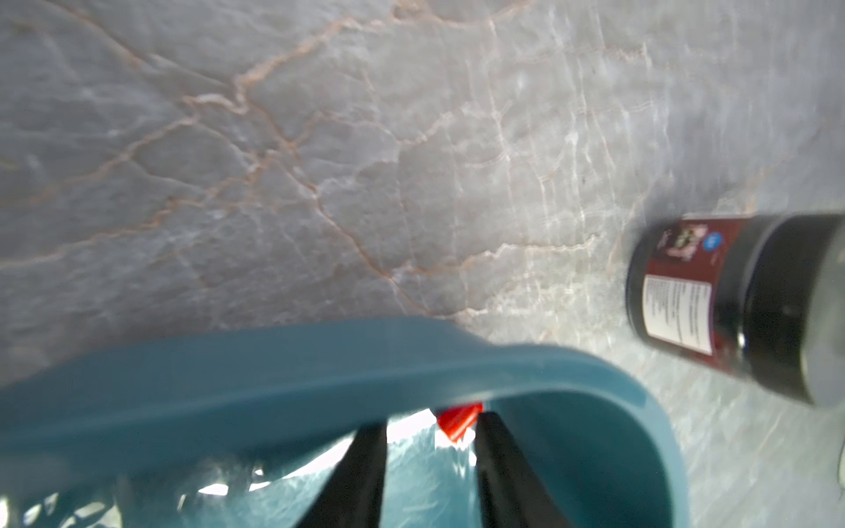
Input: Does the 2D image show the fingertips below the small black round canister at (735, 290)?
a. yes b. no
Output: a
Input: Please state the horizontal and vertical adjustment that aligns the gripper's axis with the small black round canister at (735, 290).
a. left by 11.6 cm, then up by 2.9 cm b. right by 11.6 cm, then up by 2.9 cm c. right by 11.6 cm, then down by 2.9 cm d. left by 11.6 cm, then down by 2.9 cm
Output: b
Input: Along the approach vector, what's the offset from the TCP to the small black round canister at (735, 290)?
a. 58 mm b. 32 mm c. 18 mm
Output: b
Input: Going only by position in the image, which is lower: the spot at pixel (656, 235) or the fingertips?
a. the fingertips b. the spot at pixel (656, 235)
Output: a
